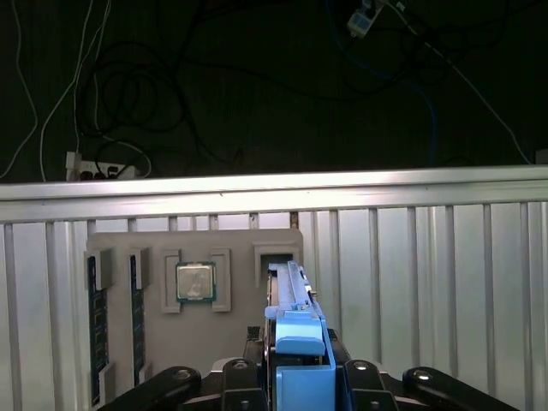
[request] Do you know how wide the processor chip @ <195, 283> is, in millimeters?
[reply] 36 millimeters
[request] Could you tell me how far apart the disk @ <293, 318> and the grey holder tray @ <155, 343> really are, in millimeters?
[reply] 240 millimeters
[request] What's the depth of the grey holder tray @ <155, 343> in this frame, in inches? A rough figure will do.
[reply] 13 inches
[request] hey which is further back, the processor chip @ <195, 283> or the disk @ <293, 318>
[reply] The processor chip
